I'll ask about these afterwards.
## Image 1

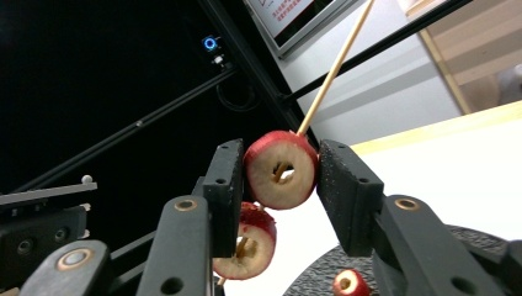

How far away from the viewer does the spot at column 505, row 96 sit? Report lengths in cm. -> Estimated at 153.5 centimetres.
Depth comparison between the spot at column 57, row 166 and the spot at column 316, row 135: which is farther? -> The spot at column 316, row 135 is the more distant one.
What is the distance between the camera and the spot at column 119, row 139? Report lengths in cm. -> Depth: 117.9 centimetres.
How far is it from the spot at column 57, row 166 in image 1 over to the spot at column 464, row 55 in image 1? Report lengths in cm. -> That's roughly 179.6 centimetres.
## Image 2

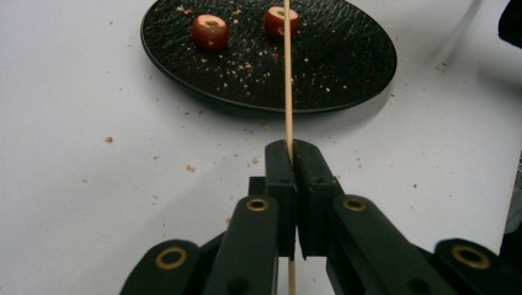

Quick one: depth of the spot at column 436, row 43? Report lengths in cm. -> 28.8 centimetres.
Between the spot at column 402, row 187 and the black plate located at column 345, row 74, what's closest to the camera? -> The closer one is the spot at column 402, row 187.
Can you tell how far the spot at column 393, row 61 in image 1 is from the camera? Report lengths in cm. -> Roughly 134.0 centimetres from the viewpoint.
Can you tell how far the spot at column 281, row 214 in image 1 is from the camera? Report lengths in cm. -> Approximately 48.0 centimetres.
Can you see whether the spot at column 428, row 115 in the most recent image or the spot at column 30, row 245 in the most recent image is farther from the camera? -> It's the spot at column 428, row 115 in the most recent image.
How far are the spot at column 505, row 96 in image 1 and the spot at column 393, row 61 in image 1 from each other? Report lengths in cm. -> Approximately 78.4 centimetres.
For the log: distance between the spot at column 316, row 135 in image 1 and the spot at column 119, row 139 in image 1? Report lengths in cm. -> ~122.7 centimetres
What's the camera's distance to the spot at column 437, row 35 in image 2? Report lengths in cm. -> Estimated at 30.1 centimetres.
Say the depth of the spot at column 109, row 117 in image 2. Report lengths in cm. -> Roughly 17.3 centimetres from the viewpoint.
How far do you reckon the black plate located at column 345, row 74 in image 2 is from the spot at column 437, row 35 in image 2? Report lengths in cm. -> About 17.8 centimetres, straight-line.
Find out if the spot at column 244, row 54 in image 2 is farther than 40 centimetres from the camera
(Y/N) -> N
